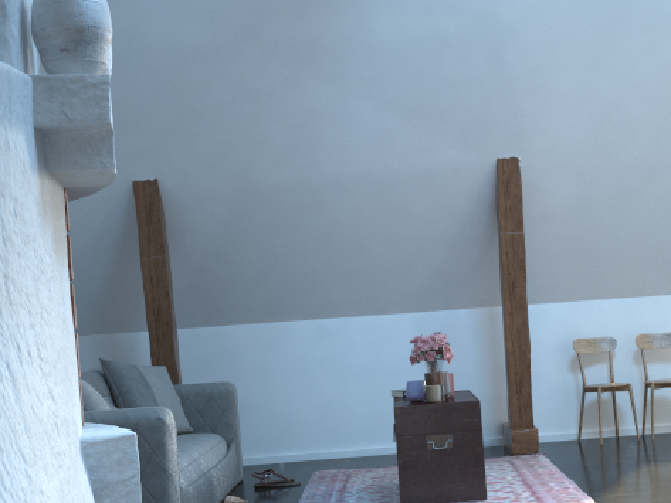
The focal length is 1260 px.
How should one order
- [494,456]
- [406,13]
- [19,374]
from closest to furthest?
[19,374], [406,13], [494,456]

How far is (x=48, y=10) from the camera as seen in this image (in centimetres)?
336

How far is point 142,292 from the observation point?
27.6 feet

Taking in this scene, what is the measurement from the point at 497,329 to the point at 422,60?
2.08 m

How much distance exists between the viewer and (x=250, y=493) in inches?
278

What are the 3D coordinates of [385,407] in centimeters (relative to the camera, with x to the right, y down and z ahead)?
(34, 106, 853)

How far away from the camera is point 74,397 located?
11.7ft

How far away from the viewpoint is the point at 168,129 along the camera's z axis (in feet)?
25.2

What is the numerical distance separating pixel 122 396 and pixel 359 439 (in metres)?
1.97

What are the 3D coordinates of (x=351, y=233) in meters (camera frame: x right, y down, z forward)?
(0.10, -0.12, 8.14)

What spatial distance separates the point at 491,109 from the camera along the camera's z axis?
24.9 ft

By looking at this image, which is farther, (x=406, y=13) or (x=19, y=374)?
(x=406, y=13)

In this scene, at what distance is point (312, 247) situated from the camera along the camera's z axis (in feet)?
26.9

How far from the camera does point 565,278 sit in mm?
8380

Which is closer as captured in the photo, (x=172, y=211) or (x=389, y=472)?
(x=389, y=472)

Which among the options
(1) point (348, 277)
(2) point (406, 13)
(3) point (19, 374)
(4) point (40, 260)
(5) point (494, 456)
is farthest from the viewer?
(1) point (348, 277)

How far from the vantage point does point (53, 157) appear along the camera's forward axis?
343 cm

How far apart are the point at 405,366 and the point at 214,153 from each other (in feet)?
6.44

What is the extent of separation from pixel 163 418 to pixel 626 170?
12.3ft

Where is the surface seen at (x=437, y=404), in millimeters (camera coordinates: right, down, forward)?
(495, 745, 6087)

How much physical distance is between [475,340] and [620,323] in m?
1.01

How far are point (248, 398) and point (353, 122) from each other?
6.94 ft
